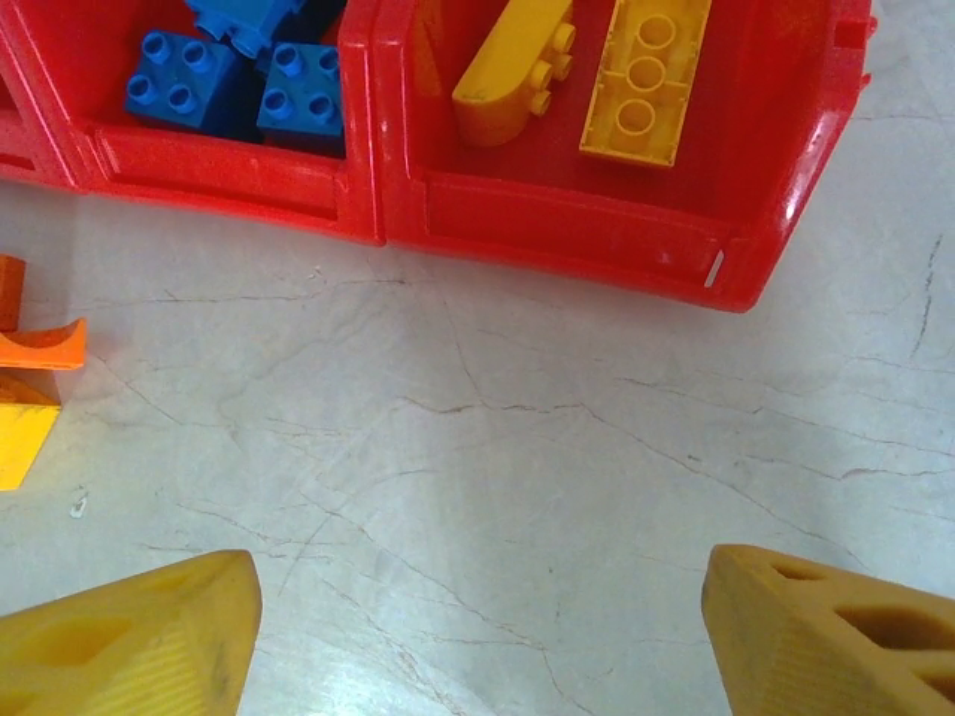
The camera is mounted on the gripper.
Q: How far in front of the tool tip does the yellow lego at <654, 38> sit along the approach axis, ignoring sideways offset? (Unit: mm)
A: about 163 mm
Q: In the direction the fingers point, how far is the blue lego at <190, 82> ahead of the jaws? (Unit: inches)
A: about 6.2 in
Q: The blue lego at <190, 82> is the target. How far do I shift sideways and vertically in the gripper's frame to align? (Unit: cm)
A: left: 10.1 cm, up: 7.0 cm
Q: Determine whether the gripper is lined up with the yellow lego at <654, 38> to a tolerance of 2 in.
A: no
